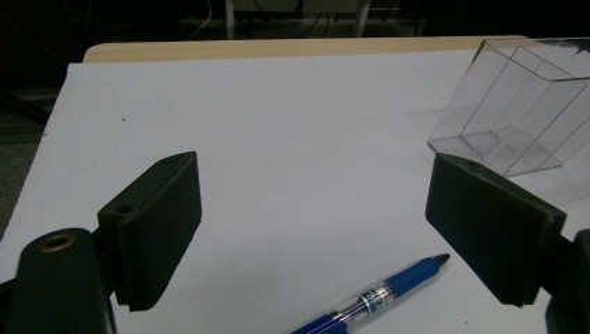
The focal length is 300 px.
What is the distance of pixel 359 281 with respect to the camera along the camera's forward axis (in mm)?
190

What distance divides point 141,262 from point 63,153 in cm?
22.5

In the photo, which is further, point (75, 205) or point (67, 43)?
point (67, 43)

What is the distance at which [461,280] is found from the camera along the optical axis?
0.20 m

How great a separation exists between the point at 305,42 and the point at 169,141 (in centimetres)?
29.2

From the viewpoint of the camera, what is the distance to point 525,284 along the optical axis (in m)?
0.07

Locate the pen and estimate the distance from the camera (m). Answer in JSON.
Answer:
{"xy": [379, 297], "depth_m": 0.173}

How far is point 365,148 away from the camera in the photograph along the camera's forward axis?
281 mm

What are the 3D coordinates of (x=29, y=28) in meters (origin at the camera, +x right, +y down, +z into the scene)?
(-0.955, -0.499, 1.080)

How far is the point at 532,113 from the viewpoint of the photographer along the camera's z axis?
0.21 m

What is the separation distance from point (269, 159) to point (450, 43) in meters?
0.44

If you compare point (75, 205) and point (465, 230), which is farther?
point (75, 205)

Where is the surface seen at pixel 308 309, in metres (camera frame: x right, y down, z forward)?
(0.007, 0.082, 0.174)

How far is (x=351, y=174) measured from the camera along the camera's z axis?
254 millimetres

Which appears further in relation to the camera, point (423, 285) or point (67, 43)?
point (67, 43)

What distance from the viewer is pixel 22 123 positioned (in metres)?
1.12

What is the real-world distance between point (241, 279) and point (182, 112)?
0.18 m

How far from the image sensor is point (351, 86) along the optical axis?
0.35 metres
